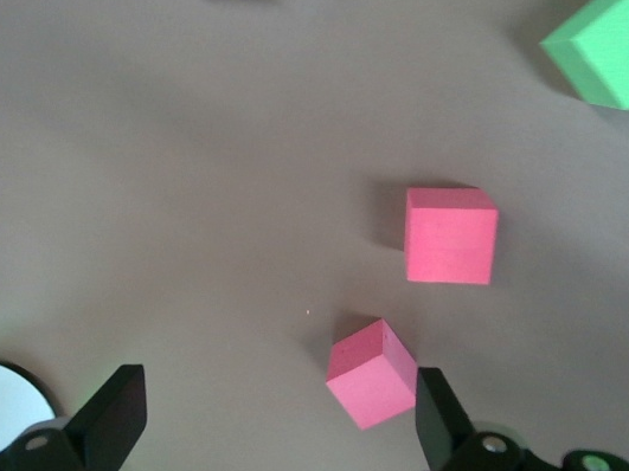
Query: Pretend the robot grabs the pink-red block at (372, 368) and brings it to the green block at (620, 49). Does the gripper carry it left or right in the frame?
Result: right
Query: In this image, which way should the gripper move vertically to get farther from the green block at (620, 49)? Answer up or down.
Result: down
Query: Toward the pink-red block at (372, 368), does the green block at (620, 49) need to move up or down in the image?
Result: down
